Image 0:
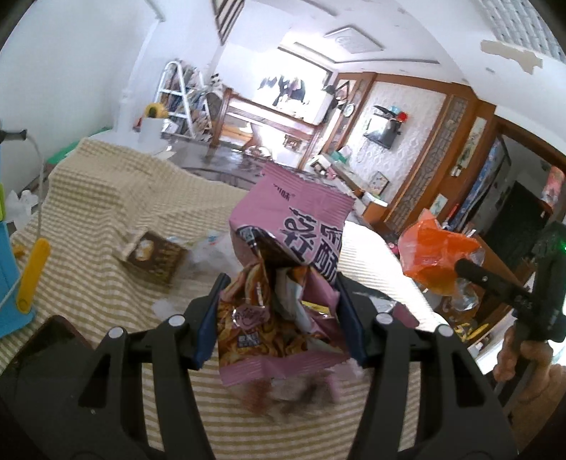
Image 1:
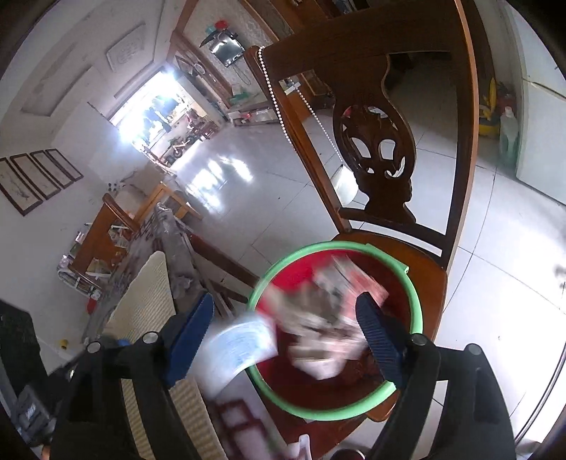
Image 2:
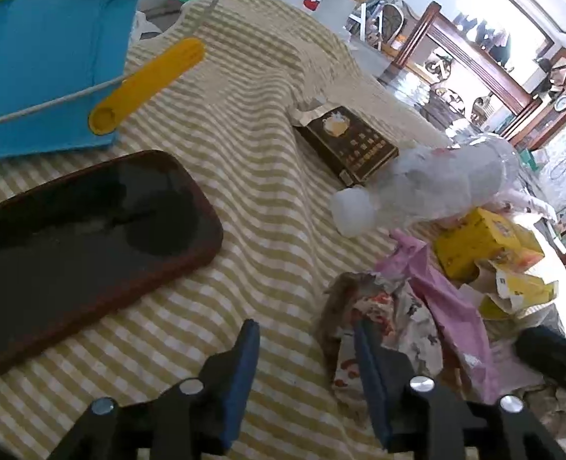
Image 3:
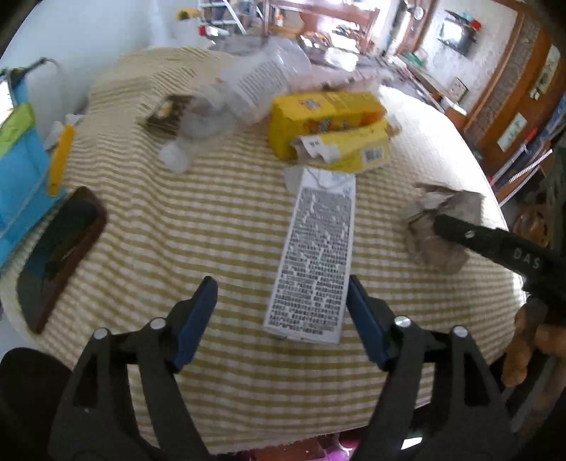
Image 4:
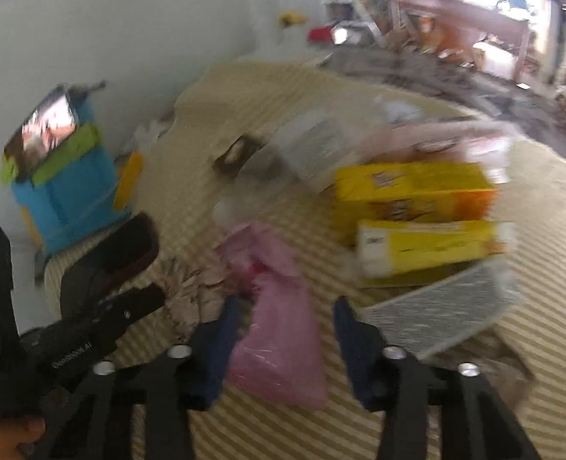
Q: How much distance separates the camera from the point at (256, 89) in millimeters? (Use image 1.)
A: 2858 mm
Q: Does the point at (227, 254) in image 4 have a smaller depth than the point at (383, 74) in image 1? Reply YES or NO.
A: YES
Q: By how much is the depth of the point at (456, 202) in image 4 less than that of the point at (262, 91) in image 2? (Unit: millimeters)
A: 103 mm
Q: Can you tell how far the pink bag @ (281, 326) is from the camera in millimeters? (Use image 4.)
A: 145 mm
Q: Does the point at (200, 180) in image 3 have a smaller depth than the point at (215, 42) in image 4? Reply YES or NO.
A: YES
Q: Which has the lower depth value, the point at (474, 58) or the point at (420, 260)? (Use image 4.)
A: the point at (420, 260)
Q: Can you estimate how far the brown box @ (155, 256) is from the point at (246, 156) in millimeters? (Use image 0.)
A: 629 mm
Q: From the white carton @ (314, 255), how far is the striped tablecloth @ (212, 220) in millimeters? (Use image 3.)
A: 102 mm
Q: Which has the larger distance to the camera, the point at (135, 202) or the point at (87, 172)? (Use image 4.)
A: the point at (135, 202)
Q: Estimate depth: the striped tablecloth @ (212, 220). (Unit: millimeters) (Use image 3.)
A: 179 mm
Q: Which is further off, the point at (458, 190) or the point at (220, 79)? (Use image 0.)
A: the point at (220, 79)
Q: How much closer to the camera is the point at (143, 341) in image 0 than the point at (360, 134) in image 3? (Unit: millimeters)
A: 122 mm
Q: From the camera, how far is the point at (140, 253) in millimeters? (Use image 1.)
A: 577 mm
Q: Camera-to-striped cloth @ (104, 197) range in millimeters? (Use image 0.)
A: 256 mm
